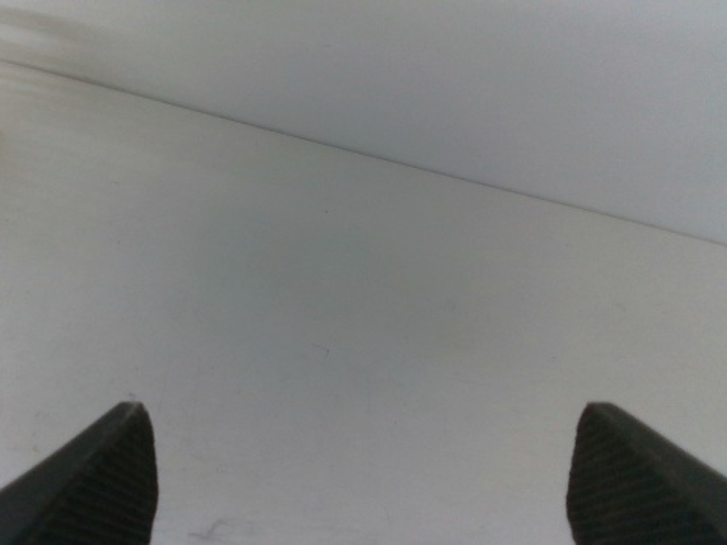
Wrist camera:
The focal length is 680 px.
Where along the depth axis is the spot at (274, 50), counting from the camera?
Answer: Its depth is about 60.2 centimeters.
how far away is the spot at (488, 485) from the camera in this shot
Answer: The camera is 46.3 centimeters from the spot at (488, 485).
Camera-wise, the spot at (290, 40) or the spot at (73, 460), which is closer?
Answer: The spot at (73, 460) is the nearer one.
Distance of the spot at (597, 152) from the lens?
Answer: Around 56.1 centimeters.
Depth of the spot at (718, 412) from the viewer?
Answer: 49.2 centimeters or so.
